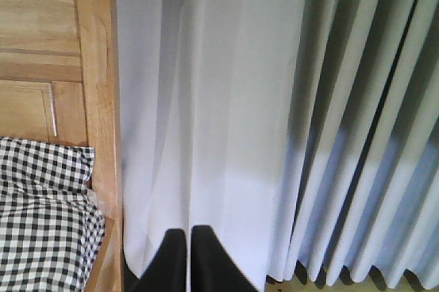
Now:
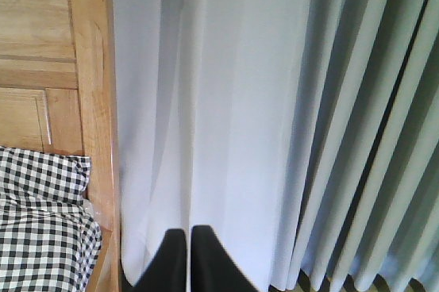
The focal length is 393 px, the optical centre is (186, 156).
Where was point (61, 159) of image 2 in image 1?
[66, 150]
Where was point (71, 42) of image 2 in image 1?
[77, 36]
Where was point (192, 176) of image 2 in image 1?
[192, 167]
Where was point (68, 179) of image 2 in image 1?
[73, 169]
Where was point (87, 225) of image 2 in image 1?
[91, 213]
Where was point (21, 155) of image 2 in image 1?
[27, 146]
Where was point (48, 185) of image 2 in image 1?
[53, 174]
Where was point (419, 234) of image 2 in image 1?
[412, 226]
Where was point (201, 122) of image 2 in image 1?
[200, 115]
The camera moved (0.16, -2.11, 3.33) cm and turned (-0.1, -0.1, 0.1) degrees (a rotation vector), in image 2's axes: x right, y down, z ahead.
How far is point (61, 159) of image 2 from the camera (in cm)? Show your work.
In image 1: (66, 150)
Lens distortion: small
Without the rotation = (66, 150) rotated by (0.1, 0.1, -0.1) degrees = (67, 150)
Parallax in y = 150 - 159 = -9 px, too small to triangulate
Depth by eye: about 82.7 cm
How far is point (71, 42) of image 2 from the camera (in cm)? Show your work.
In image 1: (77, 36)
Lens distortion: small
Without the rotation = (77, 36) rotated by (0.1, 0.1, -0.1) degrees = (77, 35)
Parallax in y = 35 - 42 = -7 px, too small to triangulate
Depth by eye: about 72.9 cm
